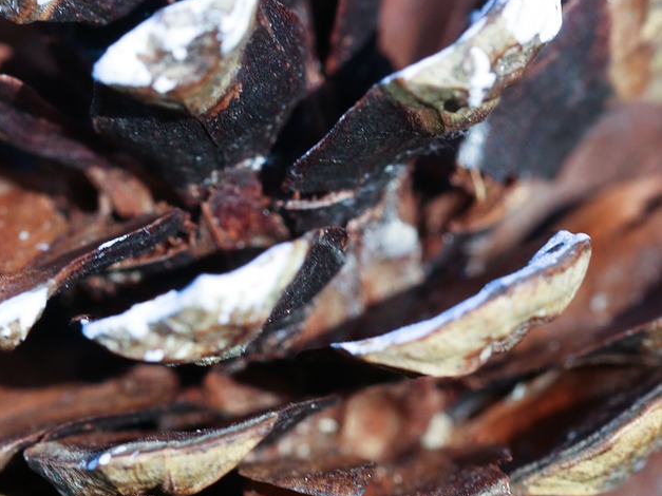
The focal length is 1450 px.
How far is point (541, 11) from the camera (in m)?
0.082
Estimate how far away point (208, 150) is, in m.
0.092
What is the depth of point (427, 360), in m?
0.084
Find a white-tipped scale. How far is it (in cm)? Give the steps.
Location: (204, 312)
Endpoints: (109, 350), (304, 261)
Span in pixels = sqrt((304 - 109)^2 + (350 - 261)^2) = 214 px
Physical span ≈ 1.2 cm
Depth = focal length * physical span / span in pixels = 1450 * 1.2 / 214 = 8.1 cm
